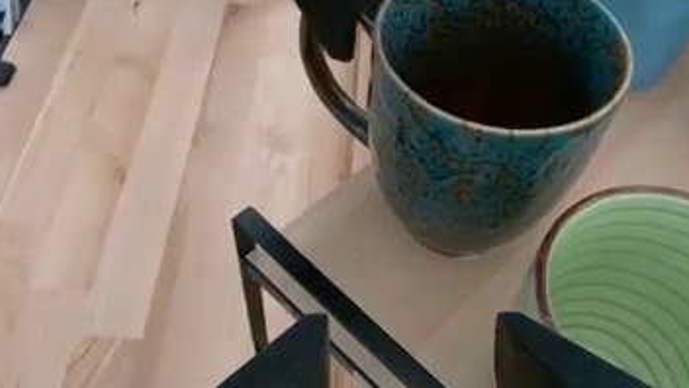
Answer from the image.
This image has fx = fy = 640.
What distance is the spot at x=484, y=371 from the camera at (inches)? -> 10.9 inches
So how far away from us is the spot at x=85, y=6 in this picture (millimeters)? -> 651 millimeters
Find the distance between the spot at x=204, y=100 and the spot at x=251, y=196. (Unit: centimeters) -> 11.7 centimeters
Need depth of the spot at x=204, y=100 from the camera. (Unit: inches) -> 22.8 inches
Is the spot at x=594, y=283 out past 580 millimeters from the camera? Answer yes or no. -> No
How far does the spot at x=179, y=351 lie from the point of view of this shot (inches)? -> 17.2 inches
